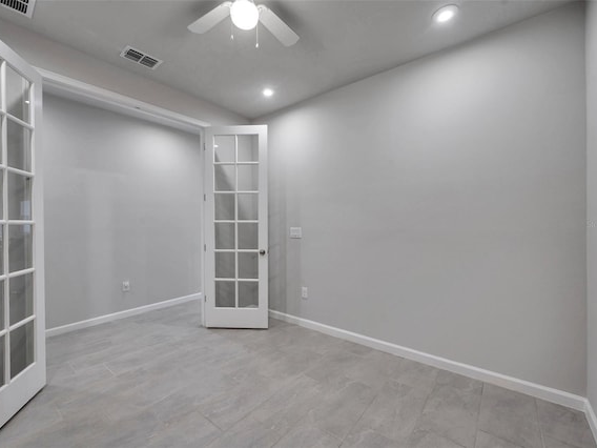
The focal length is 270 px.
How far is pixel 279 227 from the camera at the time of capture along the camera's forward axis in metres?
3.58

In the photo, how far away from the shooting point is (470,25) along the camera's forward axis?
6.93 feet

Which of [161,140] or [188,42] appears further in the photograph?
[161,140]

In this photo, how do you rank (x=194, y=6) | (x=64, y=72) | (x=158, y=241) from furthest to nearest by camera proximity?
(x=158, y=241)
(x=64, y=72)
(x=194, y=6)

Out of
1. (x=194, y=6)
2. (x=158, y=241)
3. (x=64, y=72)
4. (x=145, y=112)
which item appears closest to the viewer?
(x=194, y=6)

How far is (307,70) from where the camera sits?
2.73 meters

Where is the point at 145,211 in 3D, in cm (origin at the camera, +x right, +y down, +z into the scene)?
(-225, -18, 390)

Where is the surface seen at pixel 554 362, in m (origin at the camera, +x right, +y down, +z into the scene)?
(1.78, 0.96, 1.97)

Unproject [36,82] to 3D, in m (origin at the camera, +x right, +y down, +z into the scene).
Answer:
(-1.95, -1.05, 1.95)

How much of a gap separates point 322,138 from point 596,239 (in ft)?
7.80

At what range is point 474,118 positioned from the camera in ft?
7.40

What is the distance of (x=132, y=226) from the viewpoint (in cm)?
376

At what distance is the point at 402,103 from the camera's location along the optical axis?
262cm

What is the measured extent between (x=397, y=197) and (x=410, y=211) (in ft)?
0.61

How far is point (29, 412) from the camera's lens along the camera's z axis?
1.71 m

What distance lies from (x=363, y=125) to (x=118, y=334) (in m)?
3.55

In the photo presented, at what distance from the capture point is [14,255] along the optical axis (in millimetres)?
1761

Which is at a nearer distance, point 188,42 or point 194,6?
point 194,6

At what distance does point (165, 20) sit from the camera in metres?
2.01

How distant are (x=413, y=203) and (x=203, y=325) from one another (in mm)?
2740

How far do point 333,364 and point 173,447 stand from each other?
1.39 meters

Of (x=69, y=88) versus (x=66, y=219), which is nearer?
(x=69, y=88)

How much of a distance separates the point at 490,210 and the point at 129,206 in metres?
4.16
